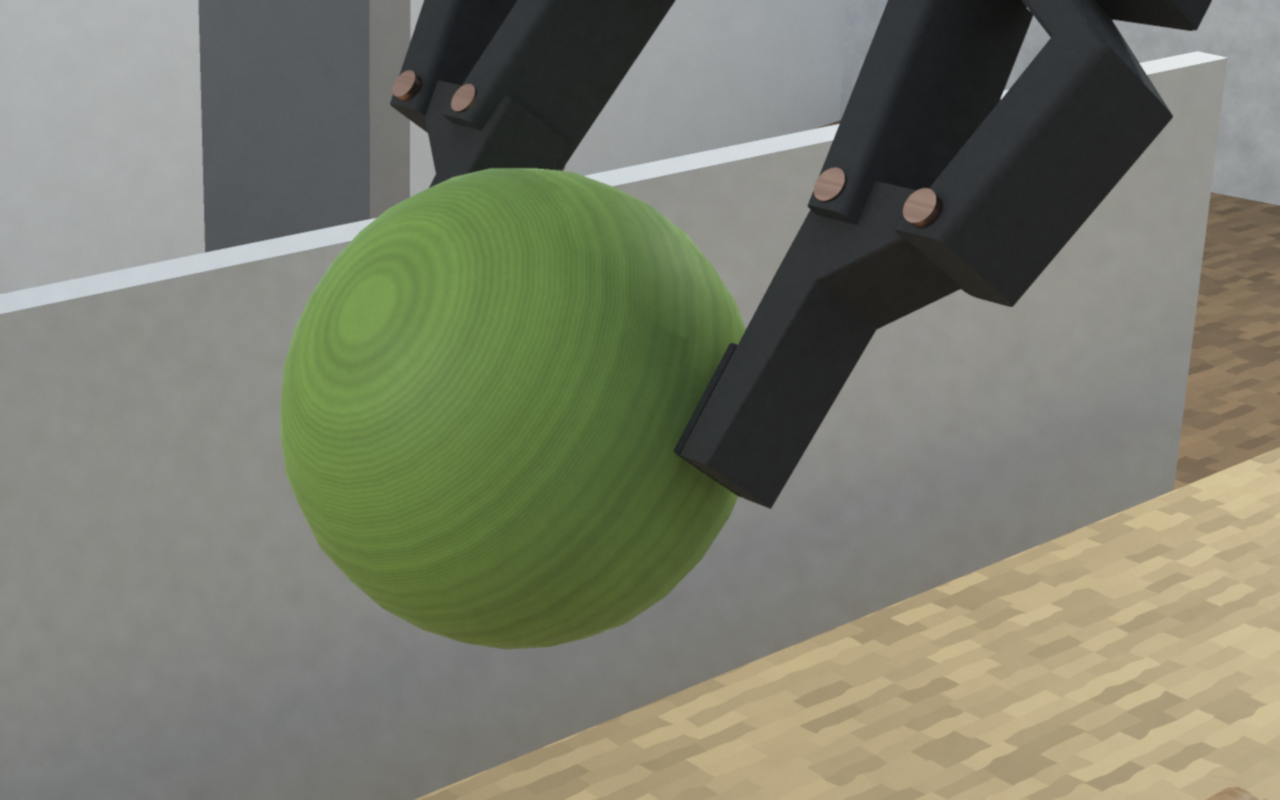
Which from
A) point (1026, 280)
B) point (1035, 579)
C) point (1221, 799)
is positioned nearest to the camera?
point (1026, 280)

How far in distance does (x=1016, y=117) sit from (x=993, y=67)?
0.028m

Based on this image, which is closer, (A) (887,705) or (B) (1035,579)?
(A) (887,705)

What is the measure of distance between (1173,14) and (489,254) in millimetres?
86

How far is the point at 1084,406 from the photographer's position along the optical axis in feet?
4.410

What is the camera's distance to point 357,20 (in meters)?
2.441

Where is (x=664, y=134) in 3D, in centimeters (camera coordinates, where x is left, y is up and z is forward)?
(-4.4, 47.7, 429.1)

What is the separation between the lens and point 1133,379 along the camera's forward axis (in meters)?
1.372

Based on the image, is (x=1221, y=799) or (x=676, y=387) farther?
(x=1221, y=799)

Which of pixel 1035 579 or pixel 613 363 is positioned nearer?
pixel 613 363

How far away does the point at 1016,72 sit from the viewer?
4.549 m

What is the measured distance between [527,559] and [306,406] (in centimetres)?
3.5

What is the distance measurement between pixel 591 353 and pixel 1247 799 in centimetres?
68.3

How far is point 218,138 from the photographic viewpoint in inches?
105.37

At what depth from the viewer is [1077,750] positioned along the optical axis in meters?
0.990

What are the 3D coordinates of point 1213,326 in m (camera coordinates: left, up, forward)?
(-0.873, 0.112, 3.635)

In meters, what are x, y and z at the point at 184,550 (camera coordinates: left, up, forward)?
(0.178, -0.059, 0.931)

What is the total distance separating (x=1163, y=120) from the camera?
0.282m

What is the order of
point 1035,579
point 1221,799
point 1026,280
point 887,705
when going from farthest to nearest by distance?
point 1035,579, point 887,705, point 1221,799, point 1026,280

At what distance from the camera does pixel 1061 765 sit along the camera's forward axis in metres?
0.977

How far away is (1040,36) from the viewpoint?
14.765 ft

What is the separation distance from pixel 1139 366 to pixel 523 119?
3.518 ft

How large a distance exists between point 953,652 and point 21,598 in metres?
0.417
